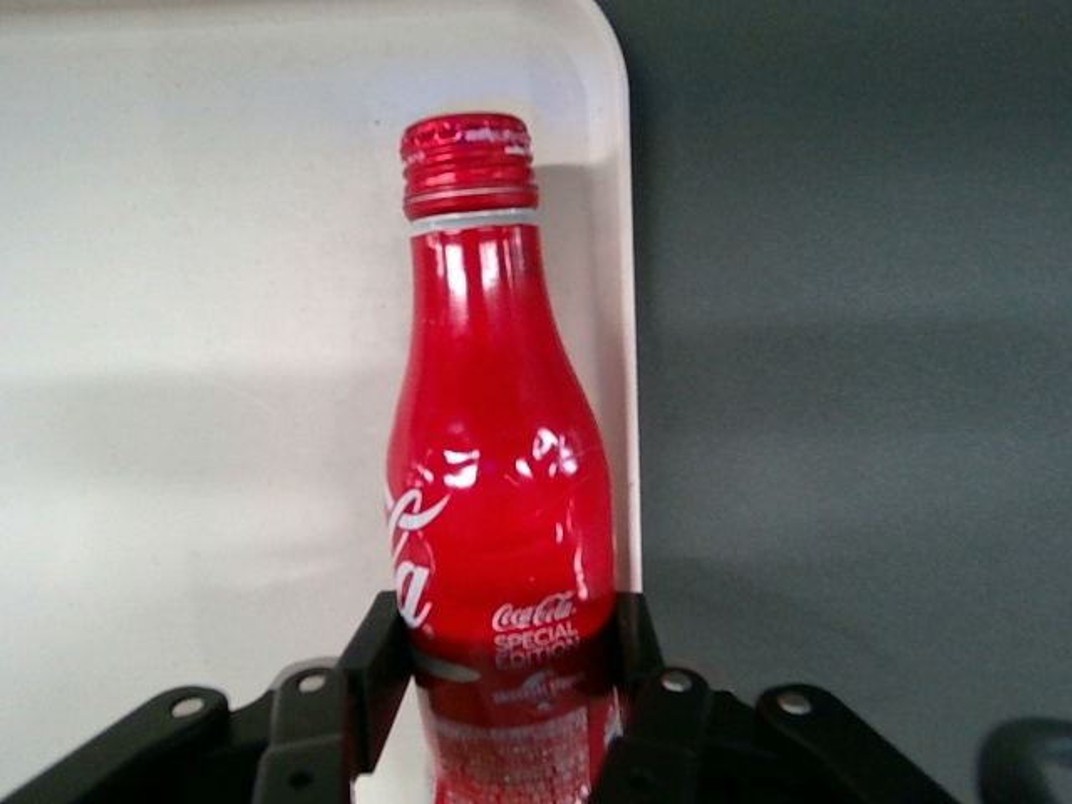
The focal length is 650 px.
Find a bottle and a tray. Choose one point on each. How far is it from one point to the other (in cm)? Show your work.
Bottle: at (499, 515), depth ≈ 12.2 cm
Tray: at (206, 252), depth ≈ 17.2 cm
Difference across the image ≈ 10.3 cm
Depth difference = 17.2 - 12.2 = 5.0 cm
Total distance = sqrt(difference across the image^2 + depth difference^2) = sqrt(10.3^2 + 5.0^2) = 11.4 cm
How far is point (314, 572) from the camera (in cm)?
18.5
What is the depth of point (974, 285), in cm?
17.3
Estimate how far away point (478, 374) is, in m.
0.123
